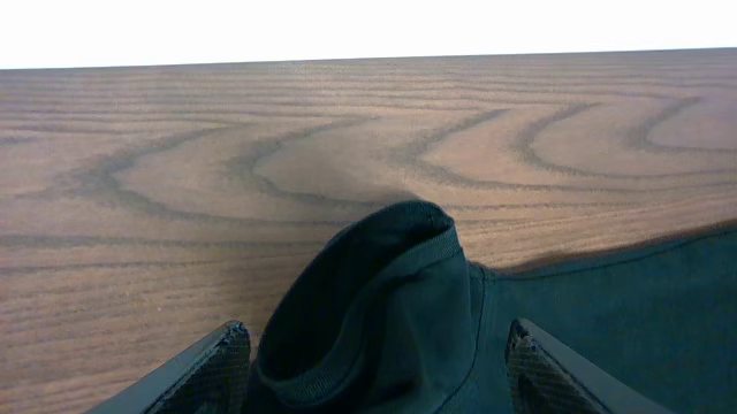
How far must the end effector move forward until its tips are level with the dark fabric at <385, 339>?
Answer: 6.7 cm.
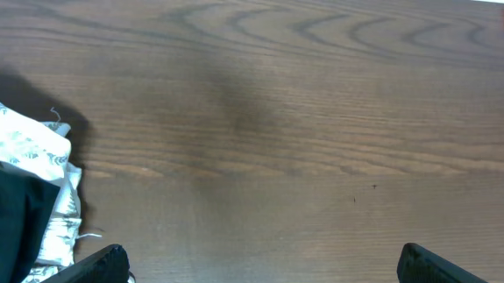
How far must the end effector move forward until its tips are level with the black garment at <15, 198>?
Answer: 13.4 cm.
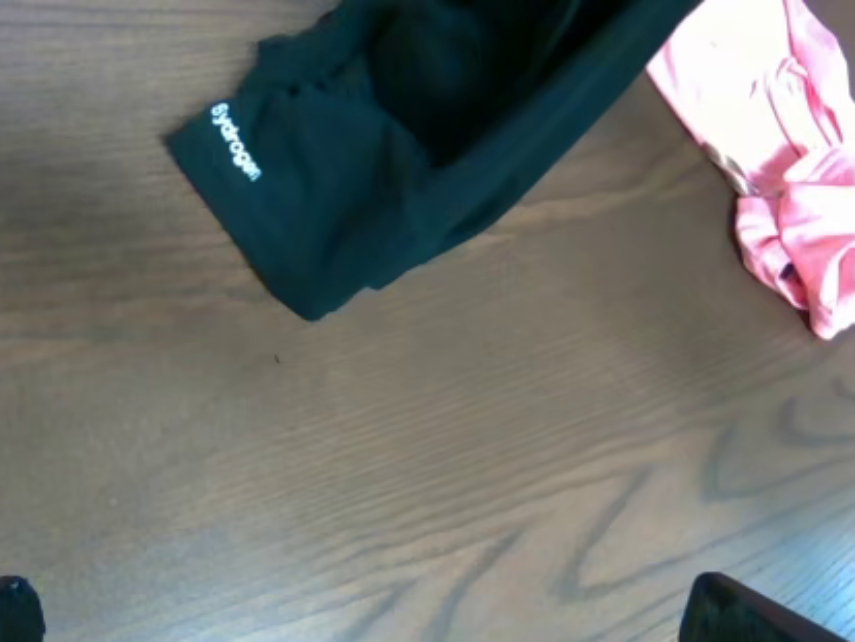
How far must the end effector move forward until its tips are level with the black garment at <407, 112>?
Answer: 39.0 cm.
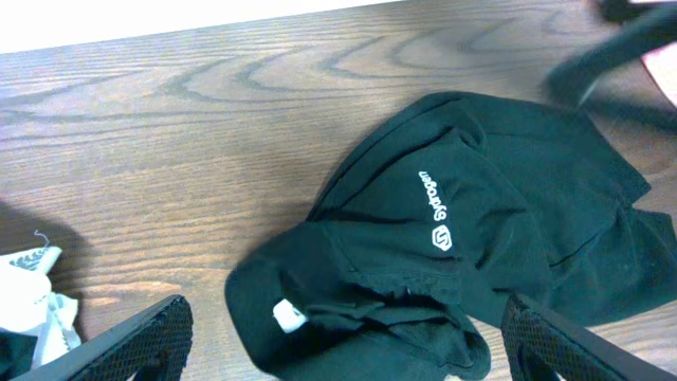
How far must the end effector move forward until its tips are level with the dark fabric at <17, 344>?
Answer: 11.2 cm.
